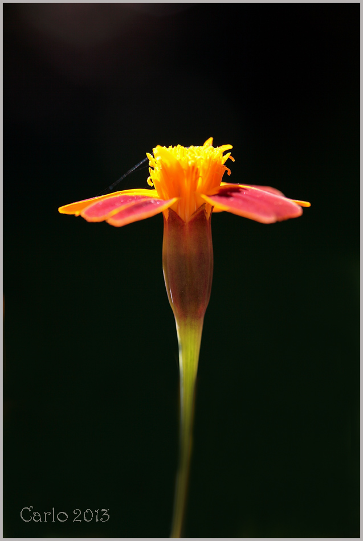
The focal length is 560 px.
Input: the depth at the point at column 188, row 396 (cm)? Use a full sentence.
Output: The photo places the point at column 188, row 396 at a depth of 8.7 centimetres.
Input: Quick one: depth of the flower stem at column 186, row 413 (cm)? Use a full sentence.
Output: From the viewpoint of this photo, the flower stem at column 186, row 413 is 8.6 centimetres away.
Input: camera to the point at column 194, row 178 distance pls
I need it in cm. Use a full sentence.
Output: Measured from the camera, the point at column 194, row 178 is 9.1 centimetres away.
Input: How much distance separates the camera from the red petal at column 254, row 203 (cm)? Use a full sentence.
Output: Judging by eye, the red petal at column 254, row 203 is 8.5 centimetres from the camera.
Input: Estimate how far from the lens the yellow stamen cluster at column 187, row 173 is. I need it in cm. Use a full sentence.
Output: From the lens, the yellow stamen cluster at column 187, row 173 is about 9.0 centimetres away.
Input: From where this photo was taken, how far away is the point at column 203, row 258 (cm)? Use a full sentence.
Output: From the lens, the point at column 203, row 258 is about 9.2 centimetres away.
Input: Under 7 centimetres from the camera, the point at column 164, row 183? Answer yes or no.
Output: No.
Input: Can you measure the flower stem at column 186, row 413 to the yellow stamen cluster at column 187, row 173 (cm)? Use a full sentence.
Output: From the flower stem at column 186, row 413 to the yellow stamen cluster at column 187, row 173 it is 3.8 centimetres.
